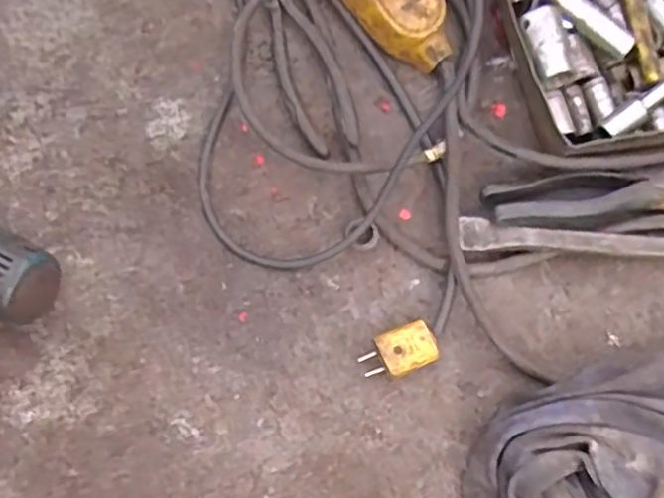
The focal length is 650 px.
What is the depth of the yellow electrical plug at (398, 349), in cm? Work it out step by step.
Opposite edges: (364, 376), (438, 344)
Physical size ≈ 5.8 cm
Size in pixels = sqrt((438 - 364)^2 + (376 - 344)^2) = 81 px
Depth = focal length * physical size / size in pixels = 650 * 5.8 / 81 = 46.5 cm
